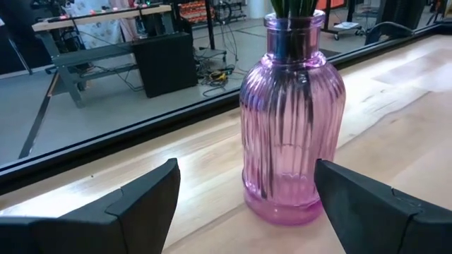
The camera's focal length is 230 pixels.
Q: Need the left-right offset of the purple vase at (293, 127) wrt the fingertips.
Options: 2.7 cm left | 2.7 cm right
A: 2.7 cm right
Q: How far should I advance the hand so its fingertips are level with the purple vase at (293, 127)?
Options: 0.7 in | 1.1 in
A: 1.1 in
